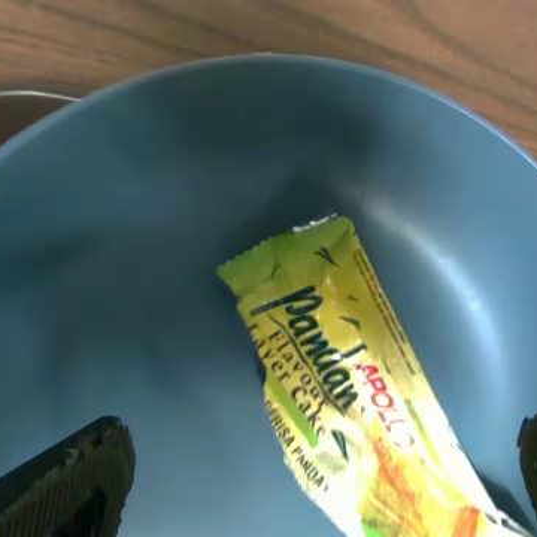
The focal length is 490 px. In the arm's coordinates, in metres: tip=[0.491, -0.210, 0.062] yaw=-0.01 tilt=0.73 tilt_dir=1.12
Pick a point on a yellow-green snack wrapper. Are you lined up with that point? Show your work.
Yellow-green snack wrapper: pixel (373, 455)
Going straight down, the gripper lands at: (248, 410)
Error right in the image ≈ 0.031 m
Error up in the image ≈ -0.011 m
Image right, in the arm's axes = (cos(yaw), sin(yaw)) = (cos(-0.01), sin(-0.01)) = (1.000, -0.010)
Image up, in the arm's axes = (-sin(yaw), cos(yaw)) = (0.010, 1.000)
Move = error right * image right + error up * image up = 0.031 * (1.000, -0.010) + (-0.011) * (0.010, 1.000) = (0.031, -0.011) m
New position = tip + move = (0.491, -0.210) + (0.031, -0.011) = (0.522, -0.221) m
Distance to move = sqrt(0.031^2 + (-0.011)^2) = 0.033 m
Lined up (within 0.02 m)? 0.033 >= 0.02, so no
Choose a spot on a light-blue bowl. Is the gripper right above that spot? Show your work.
Light-blue bowl: pixel (42, 319)
Going straight down, the gripper lands at: (248, 410)
Error right in the image ≈ -0.057 m
Error up in the image ≈ 0.024 m
Image right, in the arm's axes = (cos(yaw), sin(yaw)) = (cos(-0.01), sin(-0.01)) = (1.000, -0.010)
Image up, in the arm's axes = (-sin(yaw), cos(yaw)) = (0.010, 1.000)
Move = error right * image right + error up * image up = -0.057 * (1.000, -0.010) + 0.024 * (0.010, 1.000) = (-0.057, 0.025) m
New position = tip + move = (0.491, -0.210) + (-0.057, 0.025) = (0.434, -0.185) m
Distance to move = sqrt((-0.057)^2 + 0.025^2) = 0.062 m
Lined up (within 0.02 m)? 0.062 >= 0.02, so no
